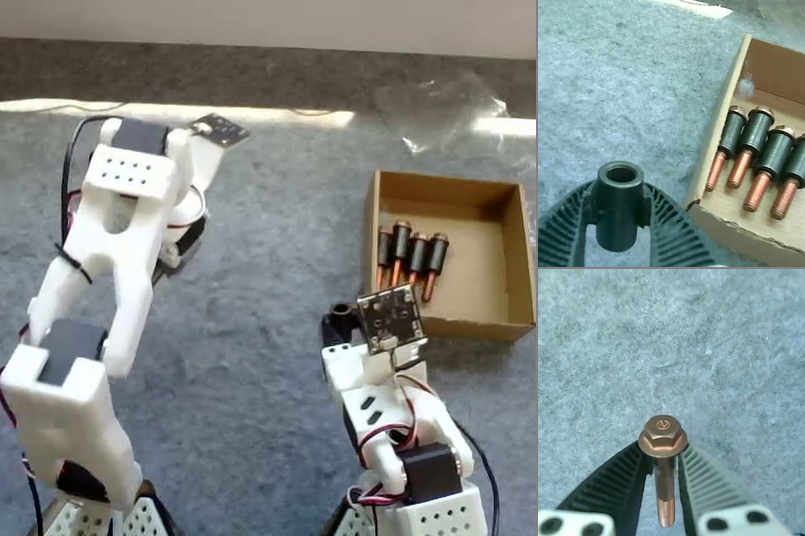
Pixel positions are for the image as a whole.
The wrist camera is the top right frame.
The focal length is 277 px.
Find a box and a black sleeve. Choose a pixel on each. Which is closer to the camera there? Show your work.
Box: at (787, 68), depth ≈ 23.1 cm
Black sleeve: at (619, 200), depth ≈ 10.9 cm
Comparison: 10.9 < 23.1
Answer: black sleeve
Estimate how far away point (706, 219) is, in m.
0.156
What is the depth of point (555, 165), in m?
0.206
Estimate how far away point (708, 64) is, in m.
0.275
